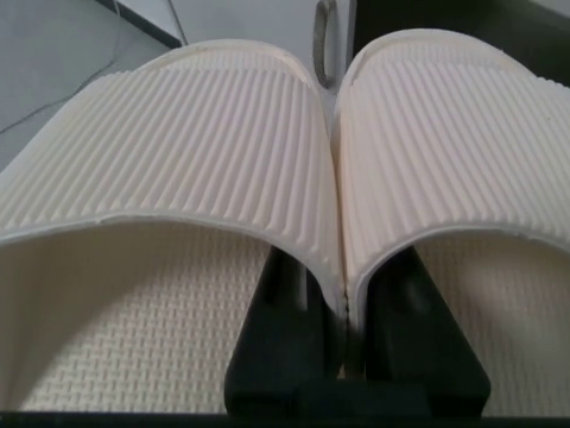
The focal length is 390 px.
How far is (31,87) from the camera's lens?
57.15 inches

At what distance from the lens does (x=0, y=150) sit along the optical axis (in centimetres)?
136.3

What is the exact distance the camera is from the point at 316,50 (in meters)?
0.375

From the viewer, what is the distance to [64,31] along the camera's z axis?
154.2cm

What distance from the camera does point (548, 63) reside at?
1.627 ft

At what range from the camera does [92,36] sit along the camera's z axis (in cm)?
151.2

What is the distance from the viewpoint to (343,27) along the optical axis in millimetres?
349

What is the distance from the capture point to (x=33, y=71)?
1479 mm

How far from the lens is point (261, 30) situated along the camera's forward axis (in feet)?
1.421
